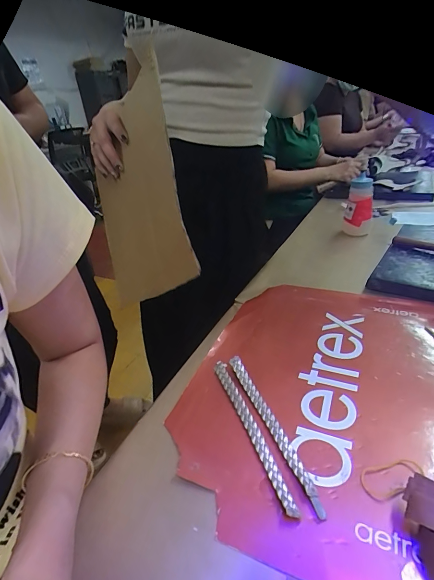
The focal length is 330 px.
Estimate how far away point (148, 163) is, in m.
0.48
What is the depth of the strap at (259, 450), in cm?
33.9
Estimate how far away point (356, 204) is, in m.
0.73
